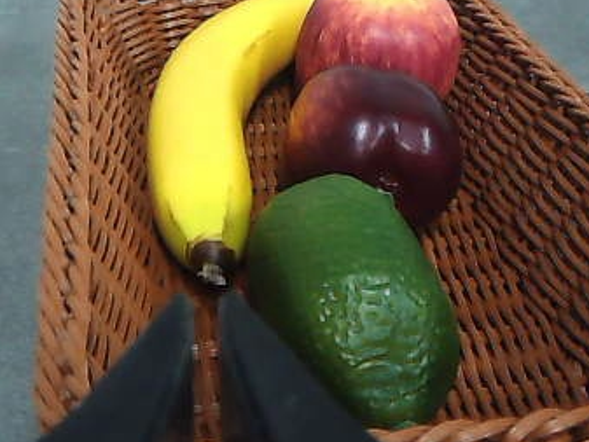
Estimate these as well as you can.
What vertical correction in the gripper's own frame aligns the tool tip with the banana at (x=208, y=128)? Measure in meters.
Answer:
The TCP, moving up or down in the gripper's frame to center on the banana at (x=208, y=128), needs to go 0.034 m down.
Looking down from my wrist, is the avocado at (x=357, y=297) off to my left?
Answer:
Nope
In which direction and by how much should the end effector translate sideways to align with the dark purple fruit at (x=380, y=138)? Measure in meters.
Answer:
The off-center distance of the dark purple fruit at (x=380, y=138) from the gripper centerline is 0.059 m right.
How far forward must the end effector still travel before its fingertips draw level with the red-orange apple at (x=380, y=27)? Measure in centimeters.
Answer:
In the pointing direction, the distance still to close between the jaws and the red-orange apple at (x=380, y=27) is 21.2 cm.
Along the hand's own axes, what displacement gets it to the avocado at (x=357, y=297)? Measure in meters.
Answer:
The hand-frame displacement from the fingertips to the avocado at (x=357, y=297) is 0.037 m right, 0.041 m down and 0.069 m forward.
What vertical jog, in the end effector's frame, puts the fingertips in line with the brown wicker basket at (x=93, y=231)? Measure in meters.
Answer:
The up/down offset of the brown wicker basket at (x=93, y=231) from the tool axis, in the end effector's frame, is 0.036 m down.
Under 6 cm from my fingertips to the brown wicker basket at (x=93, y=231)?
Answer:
Nope
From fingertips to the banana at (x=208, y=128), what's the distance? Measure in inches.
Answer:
Straight-line range from the fingertips to the banana at (x=208, y=128): 7.0 in.
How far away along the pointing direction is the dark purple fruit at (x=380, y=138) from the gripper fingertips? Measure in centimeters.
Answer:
Along the tool axis, the dark purple fruit at (x=380, y=138) sits beyond the tool tip by 15.2 cm.
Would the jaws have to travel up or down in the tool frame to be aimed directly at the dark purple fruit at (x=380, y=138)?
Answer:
For pointing at the dark purple fruit at (x=380, y=138), the required vertical shift in the gripper's own frame is down.
